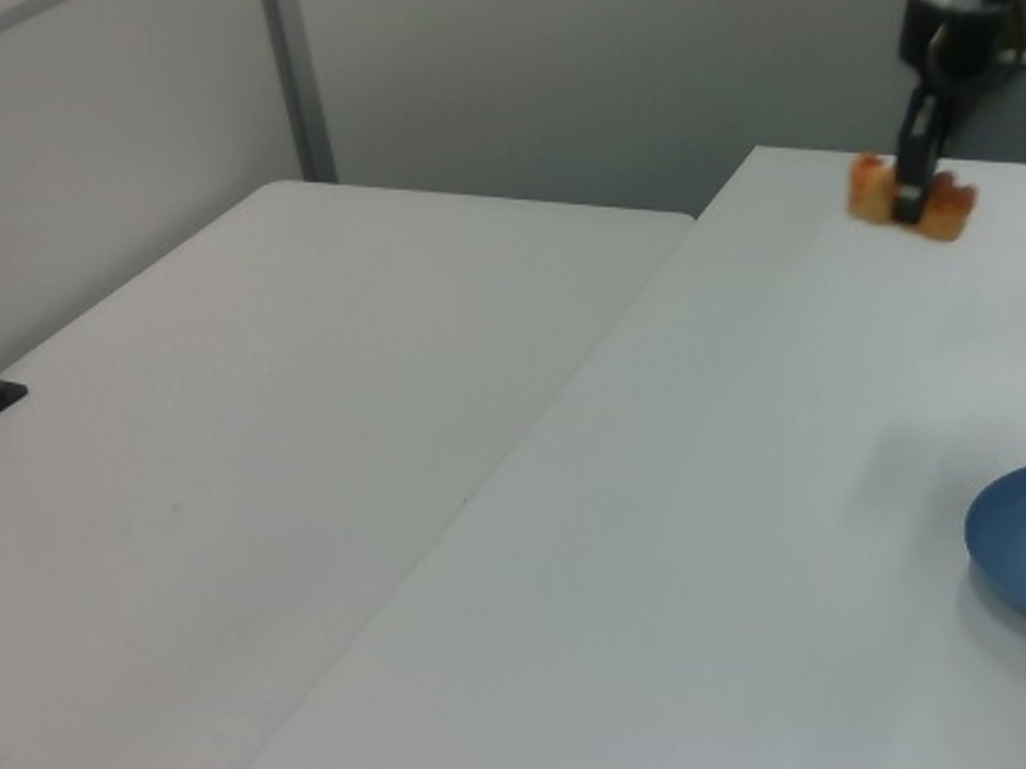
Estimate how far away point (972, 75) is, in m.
1.13
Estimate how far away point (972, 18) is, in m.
1.10
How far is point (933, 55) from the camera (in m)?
1.12
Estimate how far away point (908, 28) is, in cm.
112.2
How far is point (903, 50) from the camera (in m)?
1.13
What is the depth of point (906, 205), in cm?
121.0
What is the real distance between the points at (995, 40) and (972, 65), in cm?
2.5
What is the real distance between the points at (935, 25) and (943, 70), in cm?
3.3
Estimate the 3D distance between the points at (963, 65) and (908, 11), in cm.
5.7
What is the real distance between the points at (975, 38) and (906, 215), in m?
0.16
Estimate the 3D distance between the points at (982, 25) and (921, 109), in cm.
7.4
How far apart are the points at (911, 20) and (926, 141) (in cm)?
8.8
